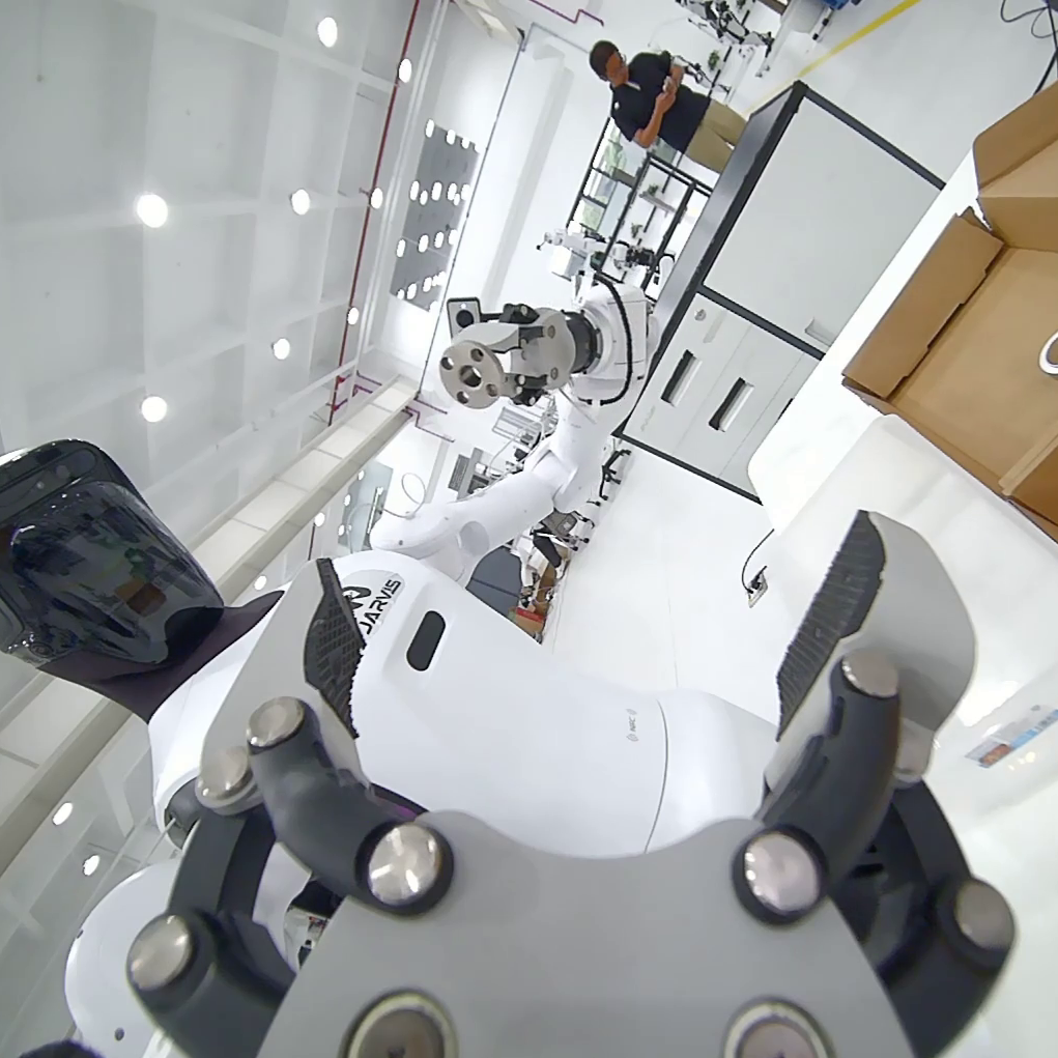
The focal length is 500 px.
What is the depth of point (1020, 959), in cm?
27.9
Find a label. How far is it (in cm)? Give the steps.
Pixel: (1014, 734)
Edge pixels: (973, 761), (1056, 708)
Apparent size = sqrt((1056 - 973)^2 + (761 - 708)^2) = 98 px
Physical size: about 7.0 cm
Depth = focal length * physical size / apparent size = 500 * 7.0 / 98 = 35.7 cm
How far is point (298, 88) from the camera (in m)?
4.558
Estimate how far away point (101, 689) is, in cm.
43.7
